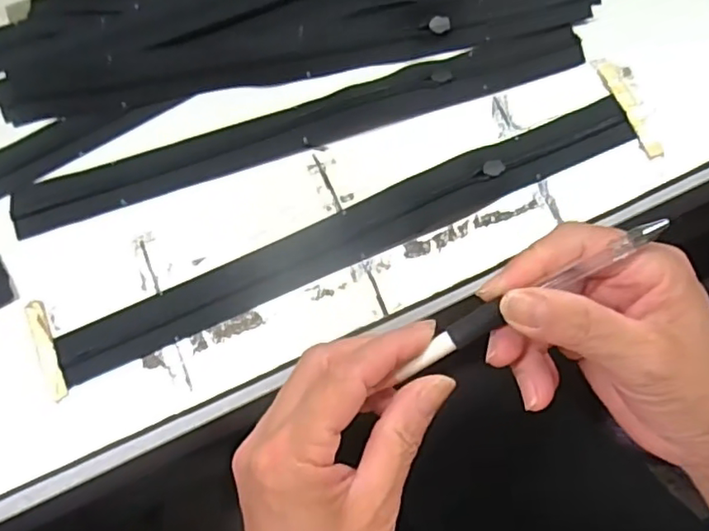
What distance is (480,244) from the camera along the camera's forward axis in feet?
1.15

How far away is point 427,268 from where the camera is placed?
1.148ft

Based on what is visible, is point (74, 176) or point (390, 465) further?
point (74, 176)

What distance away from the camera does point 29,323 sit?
346 millimetres

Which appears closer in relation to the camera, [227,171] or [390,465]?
[390,465]

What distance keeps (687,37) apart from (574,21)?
149 mm

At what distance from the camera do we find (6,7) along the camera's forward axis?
40.2 centimetres

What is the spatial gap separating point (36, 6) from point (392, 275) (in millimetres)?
293

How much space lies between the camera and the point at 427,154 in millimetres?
363

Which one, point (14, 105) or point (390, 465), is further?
point (14, 105)

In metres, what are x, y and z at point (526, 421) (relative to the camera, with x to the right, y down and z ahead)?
(0.110, 0.100, 0.393)

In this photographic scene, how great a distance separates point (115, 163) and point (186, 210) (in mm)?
55

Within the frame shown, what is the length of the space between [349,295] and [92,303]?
5.79 inches

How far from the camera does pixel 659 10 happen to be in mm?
476

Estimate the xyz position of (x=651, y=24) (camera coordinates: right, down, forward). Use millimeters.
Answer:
(234, -190, 483)

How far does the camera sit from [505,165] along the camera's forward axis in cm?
35.3

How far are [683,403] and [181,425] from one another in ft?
0.82

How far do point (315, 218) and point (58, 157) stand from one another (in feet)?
0.53

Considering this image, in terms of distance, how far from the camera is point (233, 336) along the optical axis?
0.34 meters

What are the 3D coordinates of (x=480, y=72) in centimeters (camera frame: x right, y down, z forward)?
(7.7, -11.8, 37.5)

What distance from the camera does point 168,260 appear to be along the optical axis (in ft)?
1.17
